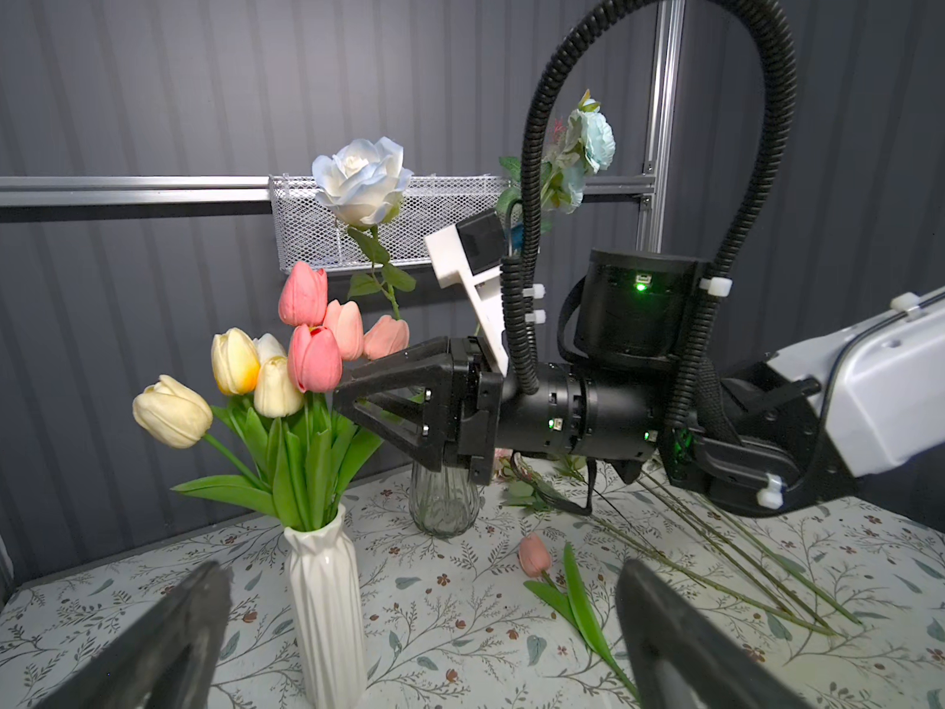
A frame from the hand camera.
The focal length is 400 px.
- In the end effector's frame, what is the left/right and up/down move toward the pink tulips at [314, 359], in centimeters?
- The alignment correction needed for the pink tulips at [314, 359] in the tool frame is 7.1 cm to the left and 3.9 cm down.
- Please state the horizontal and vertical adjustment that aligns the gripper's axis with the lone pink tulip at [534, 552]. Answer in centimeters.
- Move the gripper 13.9 cm to the right and 32.6 cm down.
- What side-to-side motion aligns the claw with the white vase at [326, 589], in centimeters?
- 7.4 cm to the left.
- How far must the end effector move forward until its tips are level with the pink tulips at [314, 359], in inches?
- 7.1 in or so.
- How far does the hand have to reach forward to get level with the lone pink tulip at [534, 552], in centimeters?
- It's 26.2 cm.
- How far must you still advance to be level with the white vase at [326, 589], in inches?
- 5.7 in along the approach axis.
